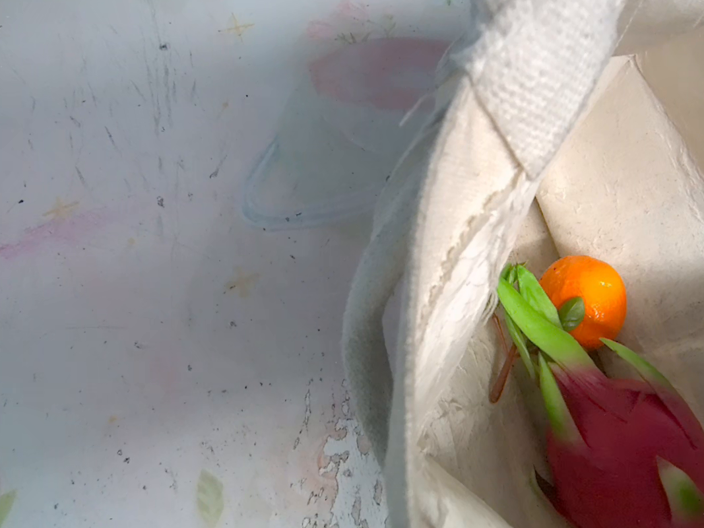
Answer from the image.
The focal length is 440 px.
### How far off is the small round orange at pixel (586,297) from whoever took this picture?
about 227 millimeters

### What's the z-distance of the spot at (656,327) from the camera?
about 256 millimeters

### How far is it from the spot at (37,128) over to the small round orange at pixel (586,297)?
about 402 millimeters

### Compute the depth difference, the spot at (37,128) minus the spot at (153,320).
about 55 millimeters

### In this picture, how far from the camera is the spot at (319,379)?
about 308 millimeters

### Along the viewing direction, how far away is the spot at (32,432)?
about 306 millimeters

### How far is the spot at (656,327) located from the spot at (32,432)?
about 396 millimeters

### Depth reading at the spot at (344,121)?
about 381 millimeters

